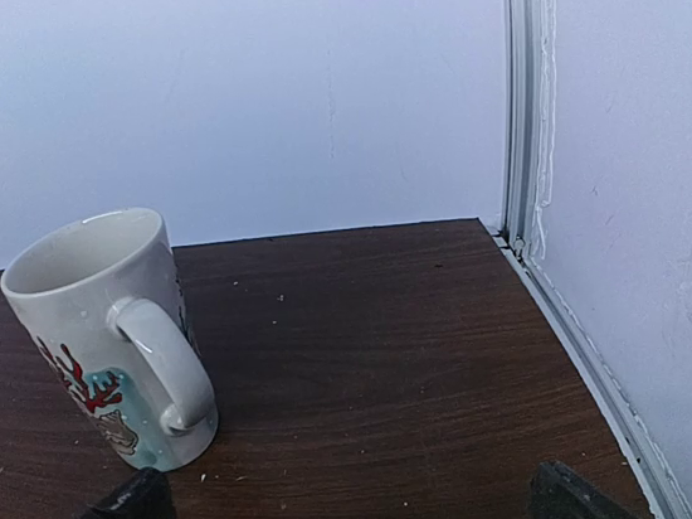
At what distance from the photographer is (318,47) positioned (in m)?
0.404

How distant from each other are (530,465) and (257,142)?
398 millimetres

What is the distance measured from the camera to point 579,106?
1.117 feet

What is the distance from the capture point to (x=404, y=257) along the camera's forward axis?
422mm

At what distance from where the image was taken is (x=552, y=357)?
277 mm

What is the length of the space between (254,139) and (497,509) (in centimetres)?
40.9

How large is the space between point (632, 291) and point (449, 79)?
28.0 centimetres

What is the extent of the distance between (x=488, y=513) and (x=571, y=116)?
0.350 metres

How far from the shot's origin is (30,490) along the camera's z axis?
0.197 metres

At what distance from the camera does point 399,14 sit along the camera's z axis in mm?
389

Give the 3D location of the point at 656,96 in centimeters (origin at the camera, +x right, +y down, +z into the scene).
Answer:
(21.3, -11.3, 22.7)

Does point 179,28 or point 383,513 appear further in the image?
point 179,28

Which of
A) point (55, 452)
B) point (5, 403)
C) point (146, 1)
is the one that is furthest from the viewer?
point (146, 1)

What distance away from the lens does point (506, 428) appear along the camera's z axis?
231 millimetres

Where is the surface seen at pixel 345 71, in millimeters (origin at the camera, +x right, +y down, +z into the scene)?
(0, -195, 416)

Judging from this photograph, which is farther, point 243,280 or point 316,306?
point 243,280

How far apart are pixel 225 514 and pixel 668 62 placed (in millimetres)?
384

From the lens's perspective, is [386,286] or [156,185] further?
[156,185]

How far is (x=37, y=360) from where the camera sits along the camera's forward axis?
316 millimetres

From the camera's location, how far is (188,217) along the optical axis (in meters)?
0.487

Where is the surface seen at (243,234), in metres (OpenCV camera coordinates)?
(-0.121, -0.029, 0.497)

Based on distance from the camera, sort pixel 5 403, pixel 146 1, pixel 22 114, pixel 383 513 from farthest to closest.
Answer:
pixel 22 114 > pixel 146 1 > pixel 5 403 > pixel 383 513

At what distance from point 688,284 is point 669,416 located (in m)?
0.089
